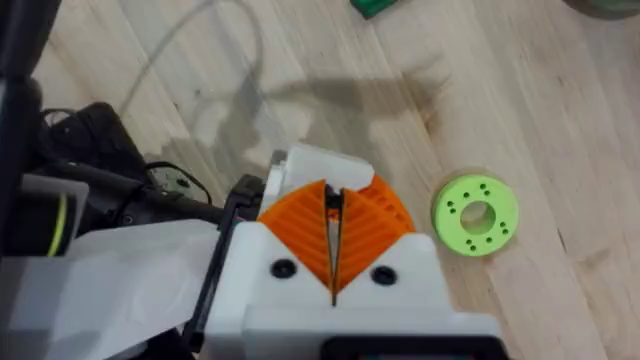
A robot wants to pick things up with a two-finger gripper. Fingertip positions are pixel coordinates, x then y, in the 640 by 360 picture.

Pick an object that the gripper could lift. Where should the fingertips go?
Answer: [[439, 250], [471, 211]]

